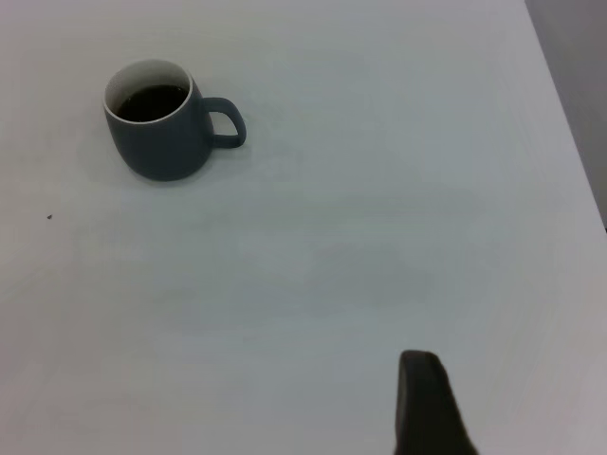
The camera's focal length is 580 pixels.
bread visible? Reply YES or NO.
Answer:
NO
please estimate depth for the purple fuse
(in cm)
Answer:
This photo doesn't show any purple fuse.
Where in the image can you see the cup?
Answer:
(162, 133)
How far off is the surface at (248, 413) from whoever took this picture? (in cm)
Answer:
Roughly 46.6 cm.
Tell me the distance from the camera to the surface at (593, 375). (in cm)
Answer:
That's 48.4 cm.
